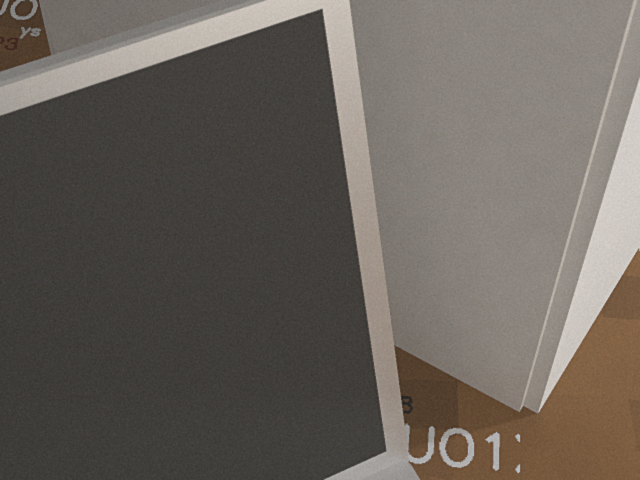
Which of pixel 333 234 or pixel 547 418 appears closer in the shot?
pixel 333 234

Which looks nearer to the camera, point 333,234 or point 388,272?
point 333,234

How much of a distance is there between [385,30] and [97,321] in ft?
0.424

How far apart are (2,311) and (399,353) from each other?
204mm

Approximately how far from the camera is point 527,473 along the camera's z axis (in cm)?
48.9

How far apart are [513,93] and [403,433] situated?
15.3cm

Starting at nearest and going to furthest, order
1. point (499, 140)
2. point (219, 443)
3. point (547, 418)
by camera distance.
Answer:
point (499, 140), point (219, 443), point (547, 418)

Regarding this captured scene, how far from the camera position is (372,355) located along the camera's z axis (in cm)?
44.2

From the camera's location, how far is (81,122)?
0.347m

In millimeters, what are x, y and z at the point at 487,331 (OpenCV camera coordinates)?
(65, 36, 478)

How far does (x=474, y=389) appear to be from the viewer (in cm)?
51.2

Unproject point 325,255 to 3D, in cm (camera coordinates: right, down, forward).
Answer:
(0.2, 0.5, 41.0)

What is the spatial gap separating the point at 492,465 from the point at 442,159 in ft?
0.457

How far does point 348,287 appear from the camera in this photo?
421 millimetres

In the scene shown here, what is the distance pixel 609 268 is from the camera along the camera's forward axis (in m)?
0.496

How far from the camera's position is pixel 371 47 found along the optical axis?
402mm

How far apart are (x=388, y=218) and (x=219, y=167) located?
0.106 m

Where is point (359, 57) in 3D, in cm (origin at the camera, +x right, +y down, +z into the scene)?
(1.3, -6.1, 40.8)

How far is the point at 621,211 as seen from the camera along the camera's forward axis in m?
0.449

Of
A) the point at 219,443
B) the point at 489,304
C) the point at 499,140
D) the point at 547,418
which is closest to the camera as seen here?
the point at 499,140

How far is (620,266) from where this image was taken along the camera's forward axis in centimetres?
52.7

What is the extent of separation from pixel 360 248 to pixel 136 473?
0.109 meters
